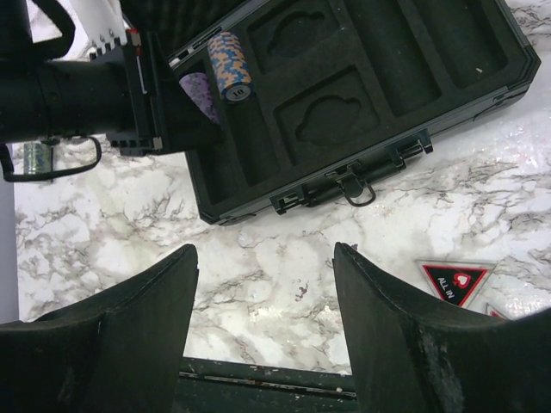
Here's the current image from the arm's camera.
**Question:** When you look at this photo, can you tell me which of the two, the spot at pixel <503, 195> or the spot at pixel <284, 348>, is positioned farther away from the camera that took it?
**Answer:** the spot at pixel <284, 348>

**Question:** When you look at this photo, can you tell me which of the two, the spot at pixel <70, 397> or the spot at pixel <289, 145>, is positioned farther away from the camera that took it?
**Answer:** the spot at pixel <289, 145>

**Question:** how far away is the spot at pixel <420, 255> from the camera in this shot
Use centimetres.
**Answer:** roughly 34.2 cm

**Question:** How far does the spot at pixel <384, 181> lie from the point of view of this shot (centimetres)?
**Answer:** roughly 35.8 cm

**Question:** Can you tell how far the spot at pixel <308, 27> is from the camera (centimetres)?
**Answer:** roughly 35.9 cm

